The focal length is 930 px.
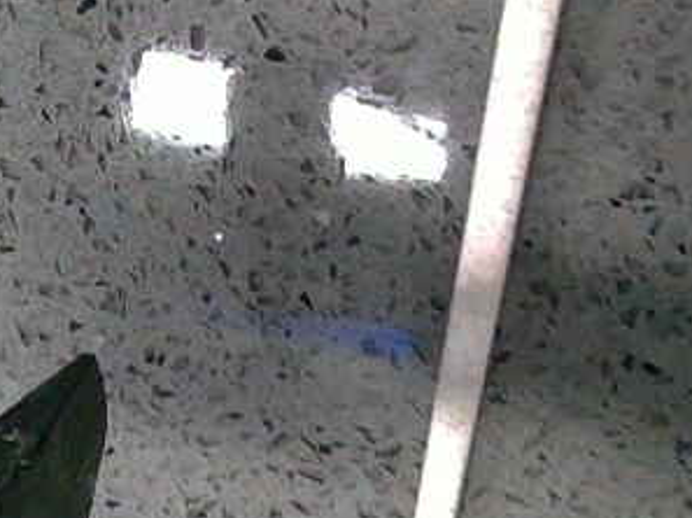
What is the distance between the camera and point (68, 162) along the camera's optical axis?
128 mm

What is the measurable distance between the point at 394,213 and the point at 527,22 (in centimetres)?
3.0

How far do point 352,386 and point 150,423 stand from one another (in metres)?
0.03

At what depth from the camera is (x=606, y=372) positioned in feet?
0.40

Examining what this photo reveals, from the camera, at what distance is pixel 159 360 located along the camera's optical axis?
0.14 metres

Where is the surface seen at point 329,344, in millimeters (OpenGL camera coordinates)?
(-2, -11, -130)

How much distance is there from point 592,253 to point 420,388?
30mm

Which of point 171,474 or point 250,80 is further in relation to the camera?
point 171,474

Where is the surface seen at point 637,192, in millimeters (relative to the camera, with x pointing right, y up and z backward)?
(36, 8, -114)

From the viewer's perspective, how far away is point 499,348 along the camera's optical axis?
125 mm

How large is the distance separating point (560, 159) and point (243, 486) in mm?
67

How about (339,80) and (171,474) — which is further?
(171,474)

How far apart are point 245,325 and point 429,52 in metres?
0.05

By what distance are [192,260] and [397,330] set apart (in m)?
0.03

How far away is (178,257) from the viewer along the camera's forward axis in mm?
130

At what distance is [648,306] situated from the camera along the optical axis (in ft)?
0.39

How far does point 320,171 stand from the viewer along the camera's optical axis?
0.398 feet

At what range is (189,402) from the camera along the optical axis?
0.14 metres

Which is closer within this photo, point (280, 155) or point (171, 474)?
point (280, 155)

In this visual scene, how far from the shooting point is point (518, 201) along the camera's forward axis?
116 millimetres

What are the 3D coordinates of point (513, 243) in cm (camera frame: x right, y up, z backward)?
(2.2, 0.2, -12.0)
